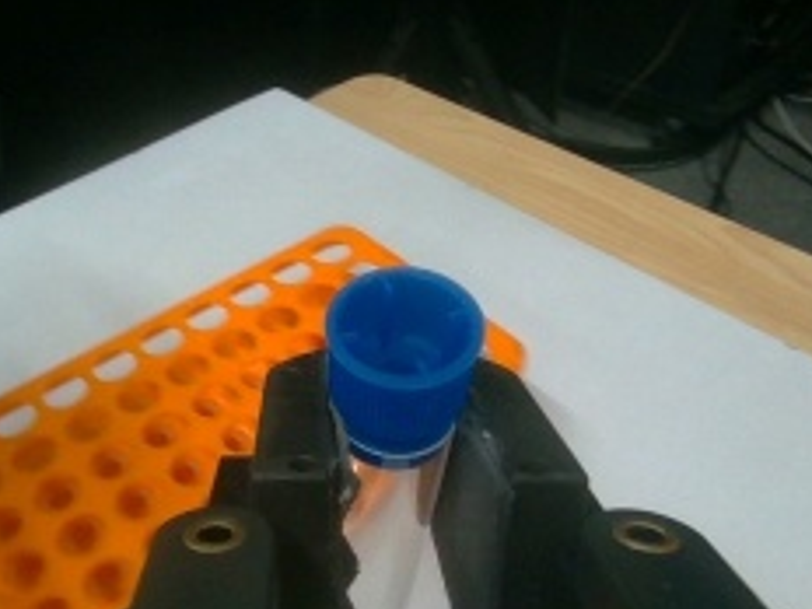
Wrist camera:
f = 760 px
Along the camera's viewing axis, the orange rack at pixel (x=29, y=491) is 27.2 centimetres out.
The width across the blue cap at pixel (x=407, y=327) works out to 1.2 centimetres.
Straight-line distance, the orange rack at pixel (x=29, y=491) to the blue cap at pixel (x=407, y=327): 23.4 centimetres.
